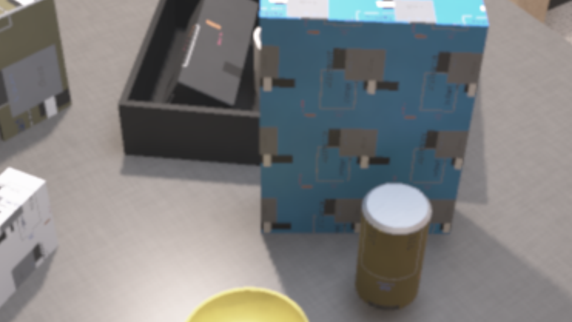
Question: Tell me how far into the scene point 3,33 sits, measured from the camera.
Answer: Approx. 1052 millimetres.

Question: What's the camera depth reading for the box at 10,54?
Answer: Approx. 1073 millimetres.

Question: Find the depth of the can at 392,247.
Answer: Approx. 883 millimetres.

